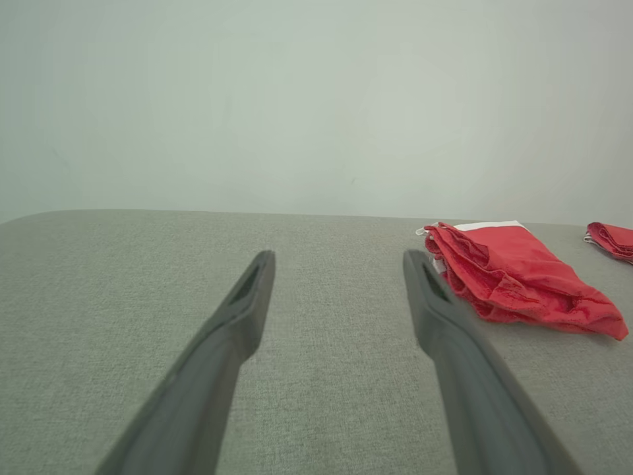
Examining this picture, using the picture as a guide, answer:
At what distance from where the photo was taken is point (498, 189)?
2.456 ft

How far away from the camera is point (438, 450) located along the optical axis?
0.192 metres

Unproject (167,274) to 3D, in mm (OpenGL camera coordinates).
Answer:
(-141, -35, -312)

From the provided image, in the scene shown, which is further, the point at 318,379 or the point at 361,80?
the point at 361,80

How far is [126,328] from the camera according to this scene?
251 millimetres

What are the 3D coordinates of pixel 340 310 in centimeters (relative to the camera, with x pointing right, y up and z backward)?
(2.1, -6.3, -28.2)

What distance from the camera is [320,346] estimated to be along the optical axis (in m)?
0.248

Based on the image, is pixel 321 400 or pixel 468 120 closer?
pixel 321 400

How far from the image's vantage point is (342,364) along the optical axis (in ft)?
0.774

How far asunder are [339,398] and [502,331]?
6.40 inches

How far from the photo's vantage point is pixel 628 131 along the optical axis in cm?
71.4

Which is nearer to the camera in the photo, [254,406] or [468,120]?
[254,406]

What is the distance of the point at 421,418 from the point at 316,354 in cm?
8.3

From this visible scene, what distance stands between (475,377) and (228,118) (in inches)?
25.50

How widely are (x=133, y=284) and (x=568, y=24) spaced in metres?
0.890

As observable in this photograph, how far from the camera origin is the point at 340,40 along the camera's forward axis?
22.81 inches

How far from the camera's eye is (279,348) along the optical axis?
24.3cm

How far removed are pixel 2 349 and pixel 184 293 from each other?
126 millimetres

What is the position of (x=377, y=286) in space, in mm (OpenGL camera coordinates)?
(60, -49, -317)

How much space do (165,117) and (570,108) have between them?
866 millimetres

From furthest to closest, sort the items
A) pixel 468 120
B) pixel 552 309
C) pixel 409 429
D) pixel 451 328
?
pixel 468 120 → pixel 552 309 → pixel 409 429 → pixel 451 328

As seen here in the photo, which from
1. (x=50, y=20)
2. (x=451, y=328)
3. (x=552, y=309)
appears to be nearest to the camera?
(x=451, y=328)

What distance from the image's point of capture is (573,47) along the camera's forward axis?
620 millimetres
